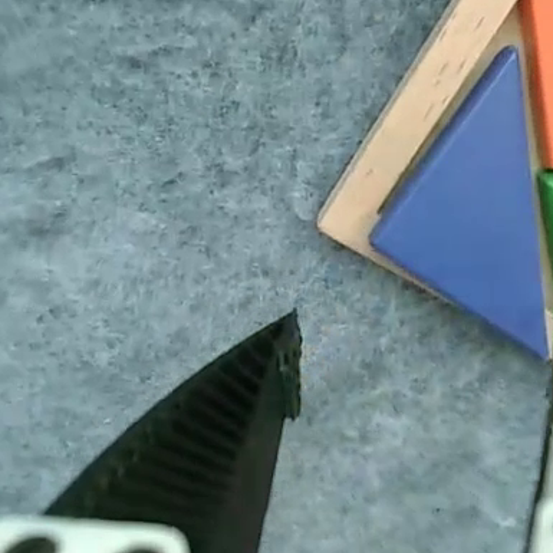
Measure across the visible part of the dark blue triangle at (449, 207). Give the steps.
Physical span ~ 3.2 cm
Edge pixels: (382, 213), (536, 201)
Span in the image = sqrt((536 - 382)**2 + (213 - 201)**2) = 154 px
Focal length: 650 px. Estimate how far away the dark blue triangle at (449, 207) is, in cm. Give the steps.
Distance = focal length * physical span / span in the image = 650 * 3.2 / 154 = 13.5 cm
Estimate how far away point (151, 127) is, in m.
0.14
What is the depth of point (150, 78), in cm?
13.5
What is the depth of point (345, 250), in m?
0.15
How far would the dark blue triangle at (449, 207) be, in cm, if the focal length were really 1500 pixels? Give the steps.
Distance = focal length * physical span / span in the image = 1500 * 3.2 / 154 = 31.2 cm
